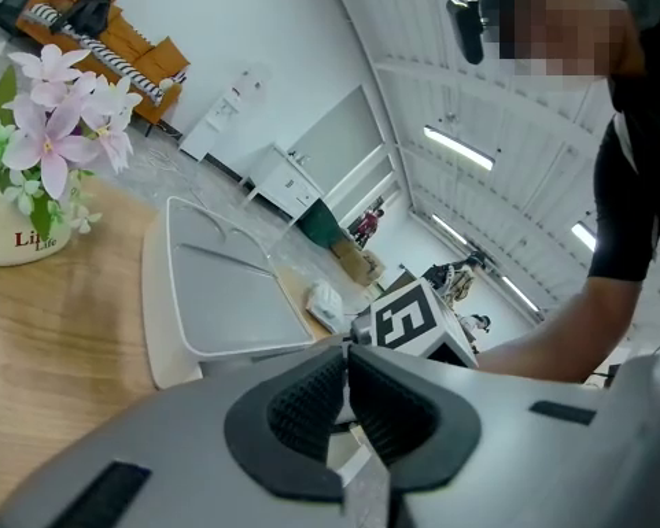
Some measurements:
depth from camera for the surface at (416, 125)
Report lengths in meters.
Approx. 3.169 m.
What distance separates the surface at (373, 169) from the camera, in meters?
Approx. 4.414 m.
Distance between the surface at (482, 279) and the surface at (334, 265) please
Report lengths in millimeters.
Approx. 3888 mm.
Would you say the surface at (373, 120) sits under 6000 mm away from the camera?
Yes.
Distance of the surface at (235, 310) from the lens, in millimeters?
Approx. 244 mm.
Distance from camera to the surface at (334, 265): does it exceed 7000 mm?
No.
